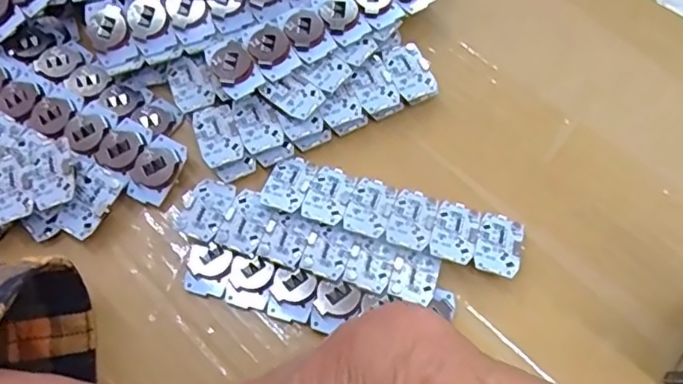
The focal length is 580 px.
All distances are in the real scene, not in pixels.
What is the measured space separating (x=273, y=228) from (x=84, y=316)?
0.082 metres

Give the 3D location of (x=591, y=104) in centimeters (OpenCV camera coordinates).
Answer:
(11.5, -4.0, 26.6)

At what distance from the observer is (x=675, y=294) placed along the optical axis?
231 millimetres

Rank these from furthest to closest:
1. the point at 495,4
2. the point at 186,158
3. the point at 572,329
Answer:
the point at 495,4, the point at 186,158, the point at 572,329

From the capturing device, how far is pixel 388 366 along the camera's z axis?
121 mm

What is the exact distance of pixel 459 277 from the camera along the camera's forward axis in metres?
0.232

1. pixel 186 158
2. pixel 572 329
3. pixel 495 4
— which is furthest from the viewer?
pixel 495 4

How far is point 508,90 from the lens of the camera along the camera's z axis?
0.270 m

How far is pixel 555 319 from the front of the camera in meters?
0.229

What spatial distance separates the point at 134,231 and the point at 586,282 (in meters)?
0.191

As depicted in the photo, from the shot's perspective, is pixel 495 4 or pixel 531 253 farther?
pixel 495 4

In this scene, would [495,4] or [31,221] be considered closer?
[31,221]

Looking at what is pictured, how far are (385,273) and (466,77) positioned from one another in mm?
104

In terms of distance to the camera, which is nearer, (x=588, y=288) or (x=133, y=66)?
(x=588, y=288)

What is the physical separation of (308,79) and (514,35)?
0.351 ft

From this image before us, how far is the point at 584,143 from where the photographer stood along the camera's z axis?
259 mm

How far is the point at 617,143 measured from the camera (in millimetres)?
258

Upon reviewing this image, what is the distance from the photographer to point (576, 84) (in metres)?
0.271

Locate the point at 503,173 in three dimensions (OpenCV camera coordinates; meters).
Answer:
(0.071, -0.008, 0.253)

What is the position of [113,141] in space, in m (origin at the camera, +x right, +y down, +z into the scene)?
(-0.099, -0.022, 0.252)

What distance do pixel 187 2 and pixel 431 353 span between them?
206 millimetres

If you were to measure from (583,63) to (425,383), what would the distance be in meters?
0.211

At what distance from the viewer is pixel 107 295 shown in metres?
0.237
